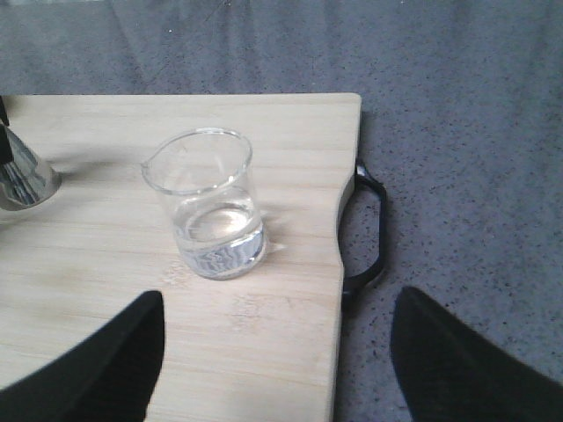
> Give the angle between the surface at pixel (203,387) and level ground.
1°
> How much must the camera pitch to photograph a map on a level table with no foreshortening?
48°
